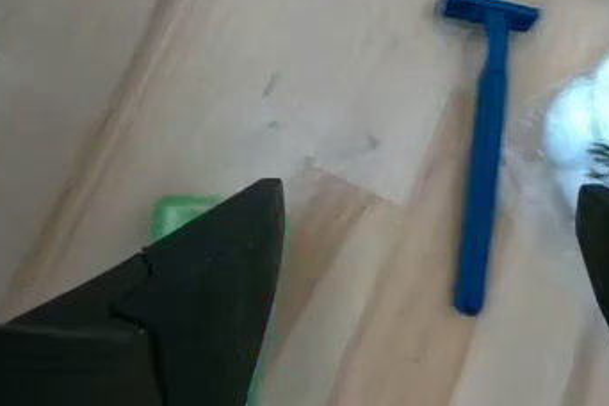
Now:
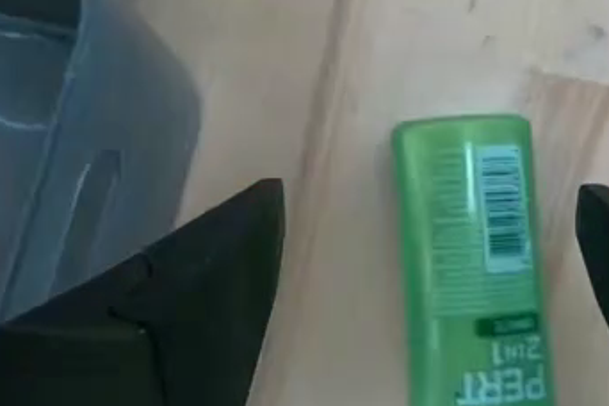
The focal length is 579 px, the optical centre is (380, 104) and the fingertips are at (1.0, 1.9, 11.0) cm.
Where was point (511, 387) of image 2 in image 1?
out of view
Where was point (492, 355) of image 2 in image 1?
out of view
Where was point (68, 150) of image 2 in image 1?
out of view
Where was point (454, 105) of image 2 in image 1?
[226, 181]
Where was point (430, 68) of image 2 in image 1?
[212, 140]
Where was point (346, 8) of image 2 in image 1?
[145, 61]
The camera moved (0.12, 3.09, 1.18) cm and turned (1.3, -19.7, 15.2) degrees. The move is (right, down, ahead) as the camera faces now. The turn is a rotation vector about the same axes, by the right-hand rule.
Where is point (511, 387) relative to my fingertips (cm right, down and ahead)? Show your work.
Same point in image 1: out of view, so can't triangulate
Estimated depth ≈ 13.6 cm
Right of the camera = (x − centre x) × depth ÷ focal length = (511 − 380) × 13.6 ÷ 579 = 3.1 cm
Down from the camera = (y − centre y) × depth ÷ focal length = (387 − 104) × 13.6 ÷ 579 = 6.6 cm
From the fingertips = (right, down, depth) − fingertips = (3.1, 6.6, 13.6) − (1.0, 1.9, 11.0) = (2.1, 4.7, 2.6) cm
Between the fingers? no
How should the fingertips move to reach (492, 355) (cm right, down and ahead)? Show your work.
Same point in image 1: out of view, so can't triangulate
Estimated depth ≈ 13.7 cm
Right of the camera = (x − centre x) × depth ÷ focal length = (492 − 380) × 13.7 ÷ 579 = 2.7 cm
Down from the camera = (y − centre y) × depth ÷ focal length = (355 − 104) × 13.7 ÷ 579 = 5.9 cm
From the fingertips = (right, down, depth) − fingertips = (2.7, 5.9, 13.7) − (1.0, 1.9, 11.0) = (1.7, 4.0, 2.7) cm
Between the fingers? no
